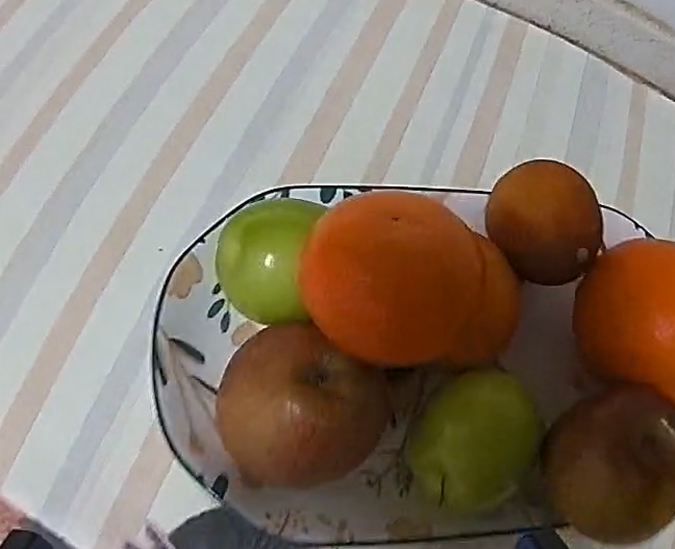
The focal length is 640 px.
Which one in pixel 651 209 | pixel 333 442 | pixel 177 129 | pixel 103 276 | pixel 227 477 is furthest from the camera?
pixel 651 209

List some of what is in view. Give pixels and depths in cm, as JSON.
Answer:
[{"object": "patterned plate", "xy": [184, 298], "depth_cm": 26.8}]

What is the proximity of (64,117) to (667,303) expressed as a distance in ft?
1.036

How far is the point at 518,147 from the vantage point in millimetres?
360

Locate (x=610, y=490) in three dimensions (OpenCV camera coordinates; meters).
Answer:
(0.104, 0.077, 0.213)

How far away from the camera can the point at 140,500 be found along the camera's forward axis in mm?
253

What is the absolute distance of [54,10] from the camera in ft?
1.175

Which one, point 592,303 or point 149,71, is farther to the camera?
point 149,71

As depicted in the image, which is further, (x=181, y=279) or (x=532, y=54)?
(x=532, y=54)

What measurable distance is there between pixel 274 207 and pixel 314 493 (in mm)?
118

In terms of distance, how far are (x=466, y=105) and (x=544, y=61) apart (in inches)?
3.12

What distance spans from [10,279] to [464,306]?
215 millimetres

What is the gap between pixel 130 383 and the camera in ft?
0.898

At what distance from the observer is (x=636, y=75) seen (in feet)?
1.335

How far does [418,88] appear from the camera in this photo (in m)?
0.367

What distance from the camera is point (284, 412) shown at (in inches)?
8.35

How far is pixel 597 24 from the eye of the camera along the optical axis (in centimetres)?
38.9

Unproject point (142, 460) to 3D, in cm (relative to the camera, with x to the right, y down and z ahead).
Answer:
(-8.5, 8.1, 26.1)
